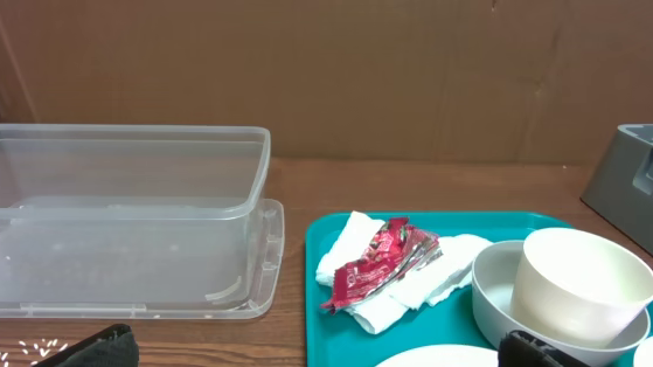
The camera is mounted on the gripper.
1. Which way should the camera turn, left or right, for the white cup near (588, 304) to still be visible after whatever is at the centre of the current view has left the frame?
right
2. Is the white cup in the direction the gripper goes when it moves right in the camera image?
yes
